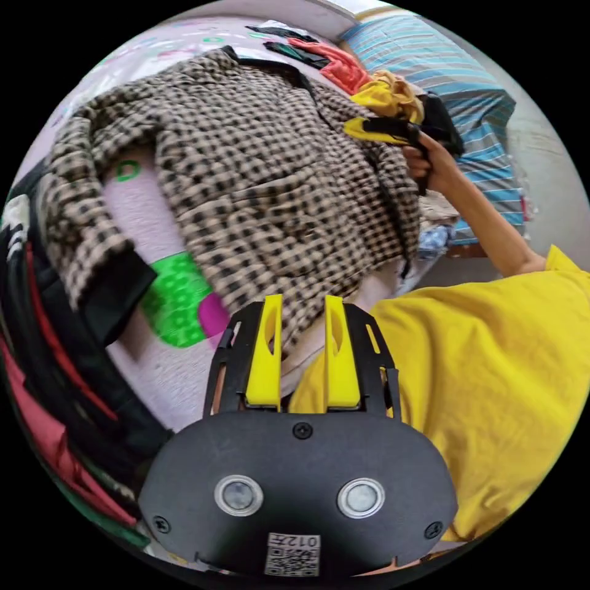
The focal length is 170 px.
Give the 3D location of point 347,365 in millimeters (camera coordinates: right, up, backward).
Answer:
(23, -30, -75)

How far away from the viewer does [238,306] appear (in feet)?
0.70

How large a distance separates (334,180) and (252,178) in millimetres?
180

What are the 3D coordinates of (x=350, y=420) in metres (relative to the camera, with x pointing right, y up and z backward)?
(0.018, -0.041, -0.048)

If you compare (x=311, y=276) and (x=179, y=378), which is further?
(x=311, y=276)

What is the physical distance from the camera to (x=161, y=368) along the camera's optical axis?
0.18 meters

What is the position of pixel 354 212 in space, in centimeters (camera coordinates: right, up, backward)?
(12.2, 18.6, -33.0)

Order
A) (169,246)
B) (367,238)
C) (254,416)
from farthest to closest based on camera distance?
(367,238) → (169,246) → (254,416)

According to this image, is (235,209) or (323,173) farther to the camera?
(323,173)

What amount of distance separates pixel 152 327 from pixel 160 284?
0.06m

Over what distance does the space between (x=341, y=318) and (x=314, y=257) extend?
20.1cm

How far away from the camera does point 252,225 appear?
0.709 ft

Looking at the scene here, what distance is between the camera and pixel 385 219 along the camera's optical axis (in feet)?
1.19

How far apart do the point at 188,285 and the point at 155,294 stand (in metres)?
0.05

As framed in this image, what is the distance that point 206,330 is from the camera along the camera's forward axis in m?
0.22

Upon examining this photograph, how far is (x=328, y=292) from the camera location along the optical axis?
0.31 m

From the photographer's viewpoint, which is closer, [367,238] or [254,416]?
[254,416]

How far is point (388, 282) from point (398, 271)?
85 mm

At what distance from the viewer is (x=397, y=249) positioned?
0.40 metres

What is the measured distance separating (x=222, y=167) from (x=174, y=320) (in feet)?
0.72

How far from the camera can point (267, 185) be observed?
0.22 m

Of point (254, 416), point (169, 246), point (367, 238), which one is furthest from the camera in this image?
point (367, 238)

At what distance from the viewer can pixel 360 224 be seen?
346mm
